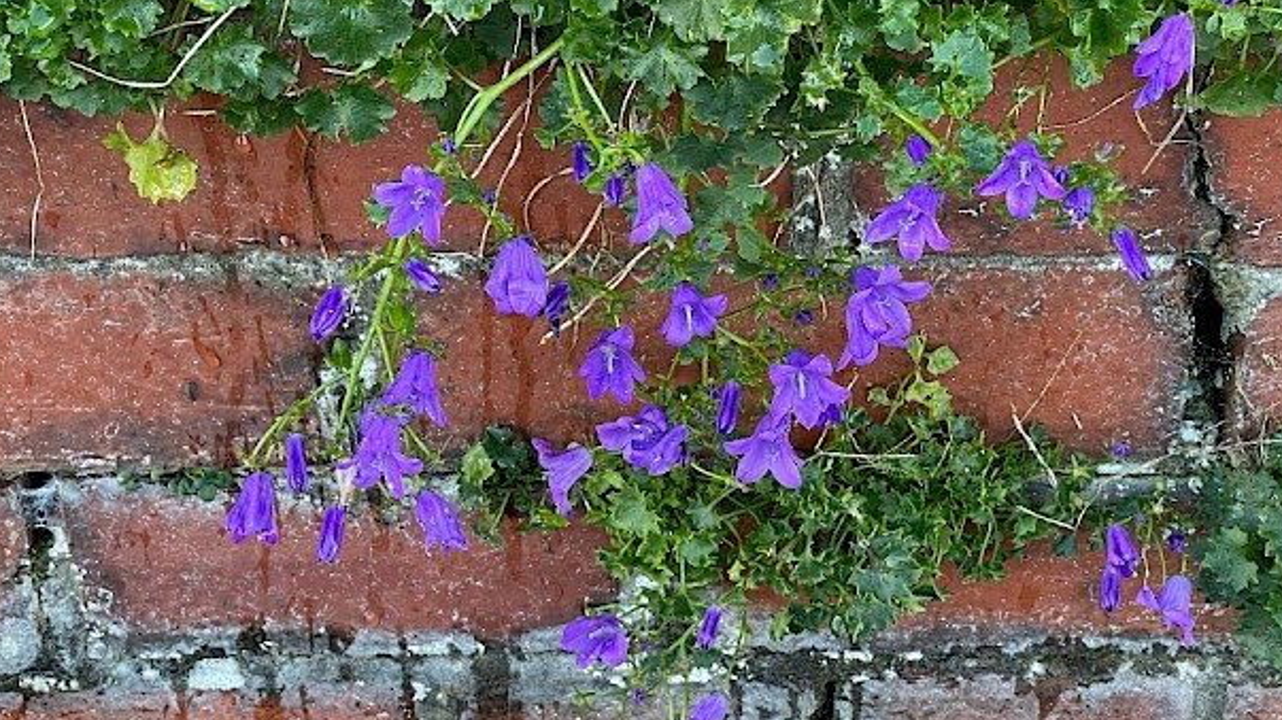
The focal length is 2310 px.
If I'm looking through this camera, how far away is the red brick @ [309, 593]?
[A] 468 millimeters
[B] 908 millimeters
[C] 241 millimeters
[B] 908 millimeters
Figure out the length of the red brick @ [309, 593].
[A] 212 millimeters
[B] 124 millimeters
[A] 212 millimeters
